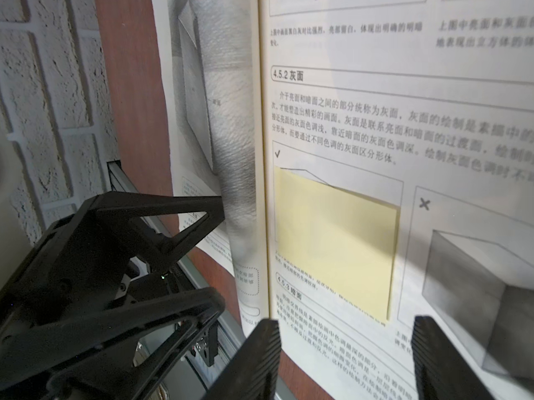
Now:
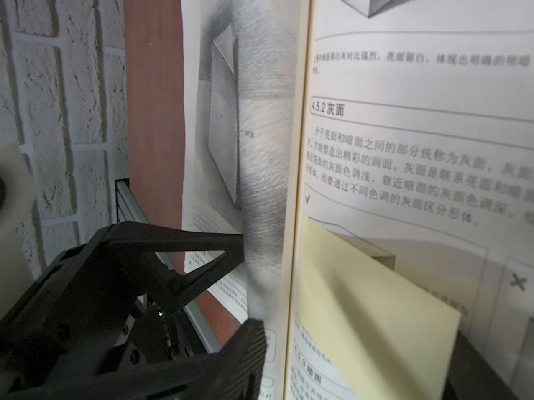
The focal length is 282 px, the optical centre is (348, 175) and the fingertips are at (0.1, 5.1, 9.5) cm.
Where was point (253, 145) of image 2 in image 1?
[221, 112]
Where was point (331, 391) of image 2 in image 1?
[307, 305]
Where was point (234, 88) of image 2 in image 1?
[199, 62]
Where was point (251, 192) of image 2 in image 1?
[223, 153]
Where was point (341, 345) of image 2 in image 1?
[316, 264]
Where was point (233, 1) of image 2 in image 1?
out of view
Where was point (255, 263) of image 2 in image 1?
[233, 214]
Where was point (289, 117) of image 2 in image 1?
[250, 85]
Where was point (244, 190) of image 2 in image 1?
[217, 152]
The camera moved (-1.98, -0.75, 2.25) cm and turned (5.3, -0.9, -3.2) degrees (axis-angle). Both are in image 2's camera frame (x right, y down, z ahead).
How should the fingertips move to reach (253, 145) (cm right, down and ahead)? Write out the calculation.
Match in image 1: (221, 112)
Lens distortion: small
With the camera's turn undone = (221, 112) rotated by (-5.3, 0.9, 3.2) degrees = (231, 133)
Disparity in x = 231 - 253 = -22 px
Pixels from centre = 231 - 348 = -117 px
Depth = (focal length × move right - pixels from centre × move ahead) / disparity = (282 × (-1.98) - (-117) × 2.25) / (-22) = (-558.36 - (-263.25)) / (-22) = -295.11 / (-22) = 13.4 cm
Right of the camera = (x - centre x) × depth / focal length = (253 - 348) × 13.4 / 282 = -4.5 cm
Down from the camera = (y - centre y) × depth / focal length = (145 - 175) × 13.4 / 282 = -1.4 cm
Offset = (right, down, depth) - fingertips = (-4.5, -1.4, 13.4) - (0.1, 5.1, 9.5) = (-4.6, -6.5, 3.9) cm
Would closing now pinch that exact spot? no
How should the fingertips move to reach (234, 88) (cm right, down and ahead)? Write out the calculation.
Match in image 1: (199, 62)
Lens distortion: small, but non-square pixels can throw off triangulation
Estimated depth ≈ 17.7 cm
Right of the camera ≈ -7.1 cm
Down from the camera ≈ -5.1 cm
Offset = (right, down, depth) - fingertips = (-7.1, -5.1, 17.7) - (0.1, 5.1, 9.5) = (-7.2, -10.2, 8.2) cm
Would closing now pinch that exact spot? no
